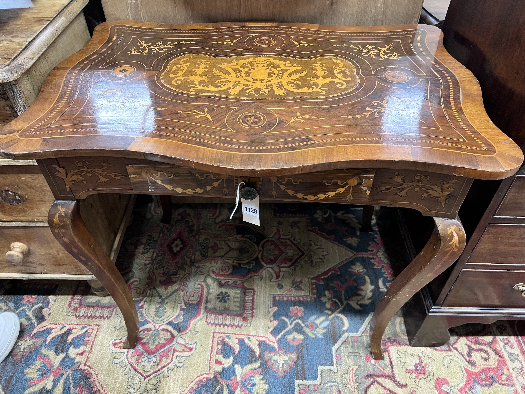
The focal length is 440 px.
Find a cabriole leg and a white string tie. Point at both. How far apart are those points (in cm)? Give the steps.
Cabriole leg: at (93, 260), depth ≈ 97.0 cm
White string tie: at (236, 198), depth ≈ 85.8 cm
Offset across the image ≈ 35.2 cm
Depth offset = 97.0 − 85.8 = 11.2 cm
Distance = √(offset across the image² + depth offset²) = √(35.2² + 11.2²) = 36.9 cm
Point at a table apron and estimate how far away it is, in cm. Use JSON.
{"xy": [267, 188], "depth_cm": 85.1}
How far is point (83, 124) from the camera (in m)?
0.83
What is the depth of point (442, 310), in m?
1.13
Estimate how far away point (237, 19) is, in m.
1.24
